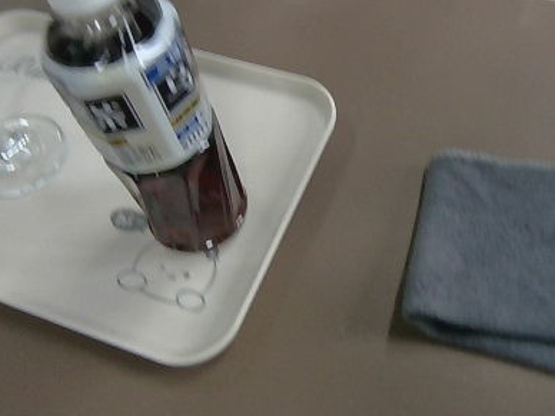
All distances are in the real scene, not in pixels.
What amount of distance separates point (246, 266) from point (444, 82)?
8.88 inches

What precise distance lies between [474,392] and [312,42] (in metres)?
0.328

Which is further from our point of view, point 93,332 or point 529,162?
point 529,162

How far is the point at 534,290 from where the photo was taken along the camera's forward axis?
410mm

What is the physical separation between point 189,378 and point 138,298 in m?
0.069

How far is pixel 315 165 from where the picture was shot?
1.636 ft

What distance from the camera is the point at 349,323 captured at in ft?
1.392

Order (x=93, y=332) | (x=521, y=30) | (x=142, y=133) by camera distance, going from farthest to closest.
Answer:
(x=521, y=30), (x=93, y=332), (x=142, y=133)

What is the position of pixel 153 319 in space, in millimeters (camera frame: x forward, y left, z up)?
(445, 80, -72)

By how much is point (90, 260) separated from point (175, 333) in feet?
0.287

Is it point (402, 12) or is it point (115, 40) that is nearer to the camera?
point (115, 40)

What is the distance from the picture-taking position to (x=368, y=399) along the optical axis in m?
0.396

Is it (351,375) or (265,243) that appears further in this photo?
(265,243)

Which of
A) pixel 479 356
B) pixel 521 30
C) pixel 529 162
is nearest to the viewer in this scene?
pixel 479 356

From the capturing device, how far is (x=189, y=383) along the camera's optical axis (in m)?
0.418

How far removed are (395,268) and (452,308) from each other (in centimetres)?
5.1

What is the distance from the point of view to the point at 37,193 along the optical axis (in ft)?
1.692

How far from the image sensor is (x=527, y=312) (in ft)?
1.317

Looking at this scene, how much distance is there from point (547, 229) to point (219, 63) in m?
0.294

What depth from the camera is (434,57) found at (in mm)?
548

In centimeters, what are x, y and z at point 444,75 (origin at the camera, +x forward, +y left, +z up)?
(53.6, -13.8, 11.1)

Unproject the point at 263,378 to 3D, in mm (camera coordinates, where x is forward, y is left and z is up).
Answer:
(413, 8, -104)

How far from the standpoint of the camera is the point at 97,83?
30.5cm
